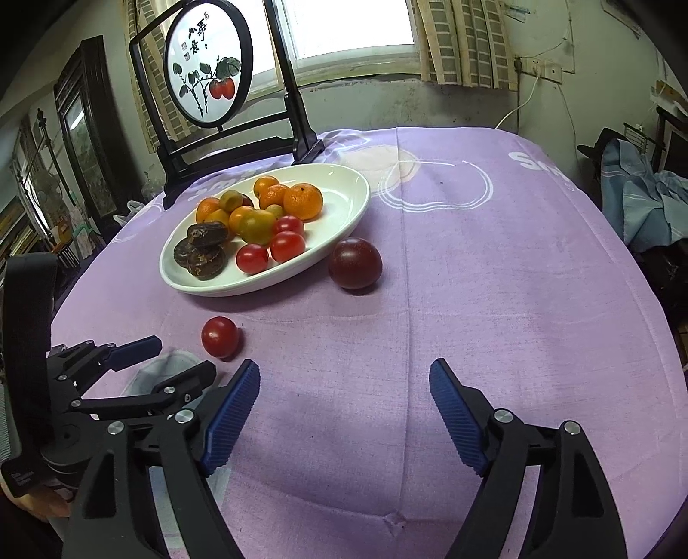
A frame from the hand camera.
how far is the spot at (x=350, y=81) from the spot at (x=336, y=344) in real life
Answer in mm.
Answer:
1035 mm.
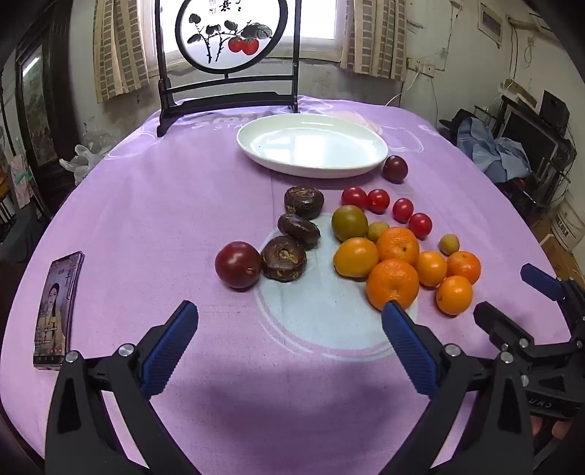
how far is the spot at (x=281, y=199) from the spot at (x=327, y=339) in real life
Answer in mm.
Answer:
176 mm.
